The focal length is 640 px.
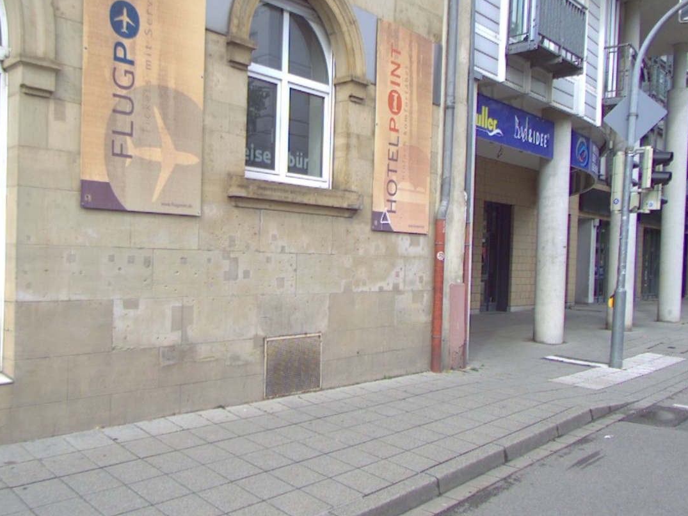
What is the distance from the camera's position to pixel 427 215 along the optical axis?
25.6 ft

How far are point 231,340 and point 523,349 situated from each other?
21.9 feet

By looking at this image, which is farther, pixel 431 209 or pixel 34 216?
pixel 431 209

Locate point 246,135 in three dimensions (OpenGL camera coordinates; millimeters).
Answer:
(-862, 1045, -5588)

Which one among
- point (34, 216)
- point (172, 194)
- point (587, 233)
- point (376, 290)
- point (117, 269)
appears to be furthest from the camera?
point (587, 233)

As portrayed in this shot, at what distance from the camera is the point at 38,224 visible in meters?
4.08

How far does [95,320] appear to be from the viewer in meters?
4.45

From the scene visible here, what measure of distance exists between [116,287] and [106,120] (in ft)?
3.93

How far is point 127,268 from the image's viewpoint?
15.3 feet

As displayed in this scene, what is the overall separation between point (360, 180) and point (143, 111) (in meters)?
2.73

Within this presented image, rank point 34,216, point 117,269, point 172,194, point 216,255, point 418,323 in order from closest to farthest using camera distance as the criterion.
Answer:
point 34,216, point 117,269, point 172,194, point 216,255, point 418,323

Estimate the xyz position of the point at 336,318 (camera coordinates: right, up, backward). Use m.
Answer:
(-0.08, -0.59, -6.58)

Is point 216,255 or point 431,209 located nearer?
point 216,255

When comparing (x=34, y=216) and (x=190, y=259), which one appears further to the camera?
(x=190, y=259)

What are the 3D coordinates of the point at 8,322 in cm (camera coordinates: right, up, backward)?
(-230, -43, -407)

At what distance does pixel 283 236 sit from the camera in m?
5.97

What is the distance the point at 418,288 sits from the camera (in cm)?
775

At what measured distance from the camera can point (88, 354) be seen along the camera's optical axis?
173 inches

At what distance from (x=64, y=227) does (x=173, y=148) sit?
114 cm

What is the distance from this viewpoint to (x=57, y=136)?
4207mm

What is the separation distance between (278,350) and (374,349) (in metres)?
1.48

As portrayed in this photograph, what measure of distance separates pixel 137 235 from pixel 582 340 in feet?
31.8

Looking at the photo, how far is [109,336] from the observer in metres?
4.55
